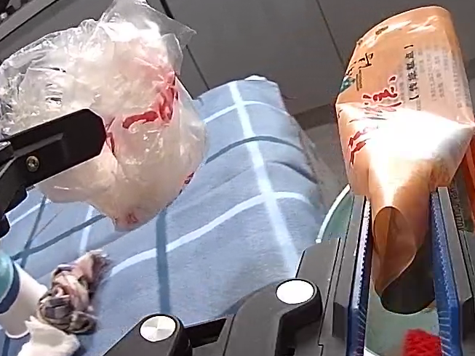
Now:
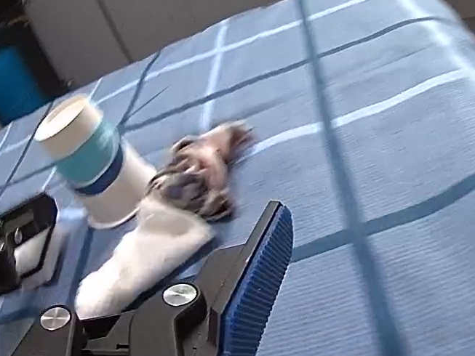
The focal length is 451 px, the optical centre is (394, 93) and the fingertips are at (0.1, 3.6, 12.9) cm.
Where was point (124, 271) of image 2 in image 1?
out of view
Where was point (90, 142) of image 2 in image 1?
out of view
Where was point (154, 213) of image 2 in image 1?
[36, 330]
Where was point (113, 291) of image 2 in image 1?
out of view
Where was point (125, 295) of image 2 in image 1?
out of view
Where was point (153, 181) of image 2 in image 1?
[40, 301]
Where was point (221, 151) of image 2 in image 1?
[86, 276]
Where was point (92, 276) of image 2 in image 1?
out of view
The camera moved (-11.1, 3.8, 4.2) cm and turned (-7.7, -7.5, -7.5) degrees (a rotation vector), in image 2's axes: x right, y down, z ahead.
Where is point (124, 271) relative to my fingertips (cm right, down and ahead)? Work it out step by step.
Match in image 1: out of view, so can't triangulate
Depth by eye ≈ 21.1 cm
Right of the camera ≈ -15.6 cm
Down from the camera ≈ 10.3 cm
Offset = (right, down, depth) - fingertips = (-15.6, 10.3, 21.1) - (0.1, 3.6, 12.9) = (-15.7, 6.7, 8.2) cm
Between the fingers? no
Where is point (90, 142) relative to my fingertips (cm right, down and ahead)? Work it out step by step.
Match in image 1: out of view, so can't triangulate
Depth by eye ≈ 25.6 cm
Right of the camera ≈ -20.8 cm
Down from the camera ≈ 3.4 cm
Offset = (right, down, depth) - fingertips = (-20.8, 3.4, 25.6) - (0.1, 3.6, 12.9) = (-20.9, -0.2, 12.7) cm
Between the fingers? no
